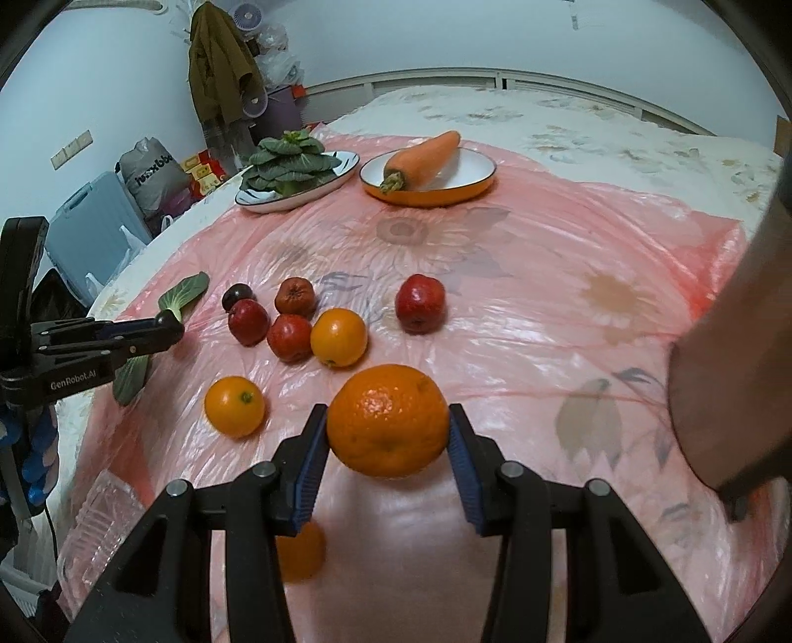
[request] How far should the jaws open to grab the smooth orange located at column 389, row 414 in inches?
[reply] 1.7
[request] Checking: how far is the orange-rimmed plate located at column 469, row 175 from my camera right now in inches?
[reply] 12.7
